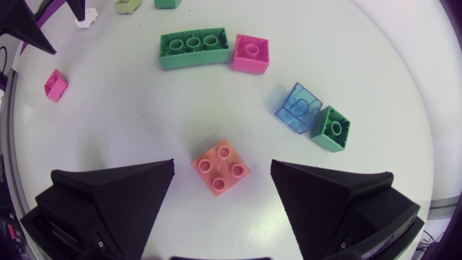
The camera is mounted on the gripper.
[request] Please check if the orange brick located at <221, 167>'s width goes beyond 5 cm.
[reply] No
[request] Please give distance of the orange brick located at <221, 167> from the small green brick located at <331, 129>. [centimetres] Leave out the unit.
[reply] 10.2
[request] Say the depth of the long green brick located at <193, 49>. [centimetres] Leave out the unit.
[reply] 13.7
